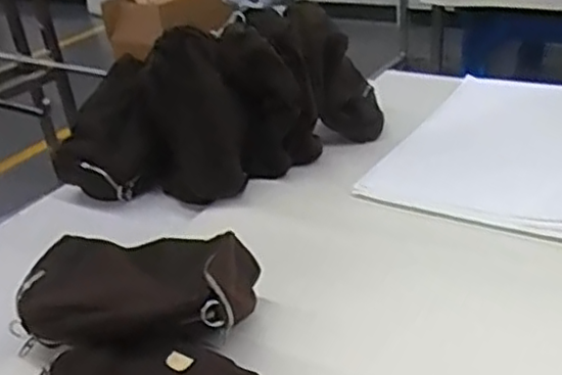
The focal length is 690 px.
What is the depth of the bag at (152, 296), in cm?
80.7
